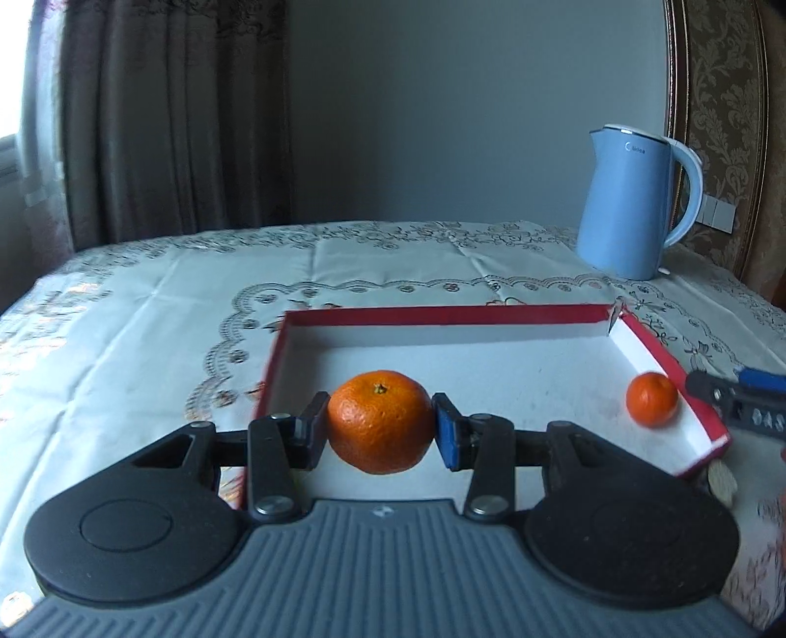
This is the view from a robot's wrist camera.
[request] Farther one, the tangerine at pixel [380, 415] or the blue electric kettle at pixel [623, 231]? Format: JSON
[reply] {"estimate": "blue electric kettle"}
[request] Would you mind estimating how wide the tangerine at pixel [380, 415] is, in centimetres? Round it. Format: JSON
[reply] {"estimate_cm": 4}
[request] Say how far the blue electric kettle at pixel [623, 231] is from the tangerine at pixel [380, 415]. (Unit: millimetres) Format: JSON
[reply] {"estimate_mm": 513}
